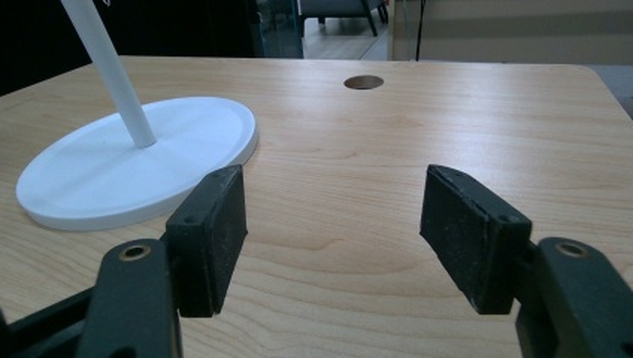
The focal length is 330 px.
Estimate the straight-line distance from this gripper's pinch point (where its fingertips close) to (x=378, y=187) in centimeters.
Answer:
13.1

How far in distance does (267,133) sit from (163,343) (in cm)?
28.4

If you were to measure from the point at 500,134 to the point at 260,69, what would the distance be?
34.2cm

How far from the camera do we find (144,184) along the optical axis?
254mm

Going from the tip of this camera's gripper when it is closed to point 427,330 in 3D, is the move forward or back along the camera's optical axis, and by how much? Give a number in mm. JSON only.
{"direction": "forward", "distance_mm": 38}

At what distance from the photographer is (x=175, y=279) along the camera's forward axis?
0.069 meters

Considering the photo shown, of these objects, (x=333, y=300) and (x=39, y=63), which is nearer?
(x=333, y=300)

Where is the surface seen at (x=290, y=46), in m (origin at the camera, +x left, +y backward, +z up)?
(0.156, -2.006, 0.816)

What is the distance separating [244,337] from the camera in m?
0.156

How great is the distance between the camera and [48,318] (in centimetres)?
6.0

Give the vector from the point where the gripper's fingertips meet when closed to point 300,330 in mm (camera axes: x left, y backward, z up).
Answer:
(16, -44, -67)

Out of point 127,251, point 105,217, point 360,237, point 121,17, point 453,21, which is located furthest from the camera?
point 453,21

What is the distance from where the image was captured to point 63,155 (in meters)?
0.305

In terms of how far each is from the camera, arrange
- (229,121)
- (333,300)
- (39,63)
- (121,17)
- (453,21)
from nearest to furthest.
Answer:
(333,300) → (229,121) → (39,63) → (121,17) → (453,21)

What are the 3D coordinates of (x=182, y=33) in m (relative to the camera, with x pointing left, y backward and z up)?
(0.538, -1.308, 0.589)

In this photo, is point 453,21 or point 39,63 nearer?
point 39,63

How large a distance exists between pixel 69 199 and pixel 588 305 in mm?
304

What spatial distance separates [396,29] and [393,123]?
4.224 ft

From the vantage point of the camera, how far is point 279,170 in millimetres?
267

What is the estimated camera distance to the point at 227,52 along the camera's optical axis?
1452 millimetres

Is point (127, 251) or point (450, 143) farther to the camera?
point (450, 143)

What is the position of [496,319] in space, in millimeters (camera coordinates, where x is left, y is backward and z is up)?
(-85, -151, -66)

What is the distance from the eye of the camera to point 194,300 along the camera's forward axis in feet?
0.242

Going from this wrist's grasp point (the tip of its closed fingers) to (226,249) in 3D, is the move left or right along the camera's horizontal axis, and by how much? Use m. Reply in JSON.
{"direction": "left", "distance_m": 0.032}

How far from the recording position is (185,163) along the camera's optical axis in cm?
27.1

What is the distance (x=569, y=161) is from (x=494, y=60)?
1327 mm

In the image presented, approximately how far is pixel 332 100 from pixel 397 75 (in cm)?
10.6
